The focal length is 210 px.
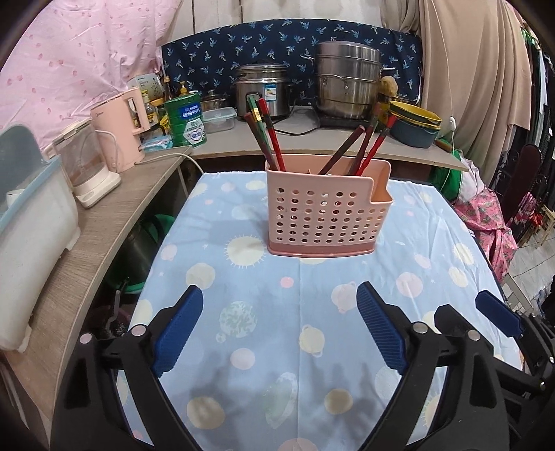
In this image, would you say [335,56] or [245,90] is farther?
[245,90]

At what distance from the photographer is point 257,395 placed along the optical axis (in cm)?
18.7

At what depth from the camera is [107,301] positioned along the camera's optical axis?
46.4cm

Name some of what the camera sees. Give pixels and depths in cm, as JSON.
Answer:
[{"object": "pink kettle", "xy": [121, 124], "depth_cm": 45.5}, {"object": "pink holder", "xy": [321, 211], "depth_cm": 28.5}, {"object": "steel steamer pot", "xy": [347, 83], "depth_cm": 62.7}, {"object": "rice cooker", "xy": [262, 90], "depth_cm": 73.6}, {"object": "counter", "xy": [243, 278], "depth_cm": 30.7}, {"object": "shelf", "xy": [329, 139], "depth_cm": 67.7}]

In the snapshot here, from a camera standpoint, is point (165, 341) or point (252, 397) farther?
point (252, 397)

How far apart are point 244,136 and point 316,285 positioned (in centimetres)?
60.4

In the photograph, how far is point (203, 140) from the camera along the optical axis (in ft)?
2.23

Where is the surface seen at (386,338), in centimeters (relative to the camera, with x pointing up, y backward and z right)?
(-4.7, -7.1, 4.5)

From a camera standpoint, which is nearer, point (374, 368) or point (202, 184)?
point (374, 368)

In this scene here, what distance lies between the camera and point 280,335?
0.24m

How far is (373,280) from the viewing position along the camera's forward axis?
29.8 cm

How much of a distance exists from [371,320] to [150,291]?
1.058ft

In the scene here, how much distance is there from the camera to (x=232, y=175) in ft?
1.74

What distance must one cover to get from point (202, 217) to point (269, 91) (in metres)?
0.64

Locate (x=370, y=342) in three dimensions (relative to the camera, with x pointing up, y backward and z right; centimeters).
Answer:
(-15.3, -22.7, 12.1)

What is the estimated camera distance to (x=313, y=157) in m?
0.29

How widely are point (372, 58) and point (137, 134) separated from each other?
0.87 metres

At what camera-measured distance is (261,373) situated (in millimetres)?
208
